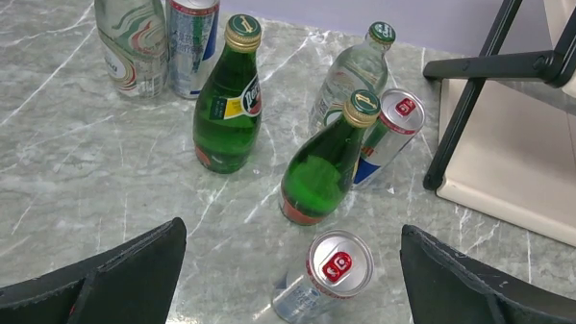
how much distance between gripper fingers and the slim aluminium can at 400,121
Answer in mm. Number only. 251
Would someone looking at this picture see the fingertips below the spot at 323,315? no
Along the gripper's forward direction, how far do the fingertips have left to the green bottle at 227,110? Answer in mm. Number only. 188
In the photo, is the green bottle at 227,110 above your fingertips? yes
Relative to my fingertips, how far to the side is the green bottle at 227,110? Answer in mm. left by 68
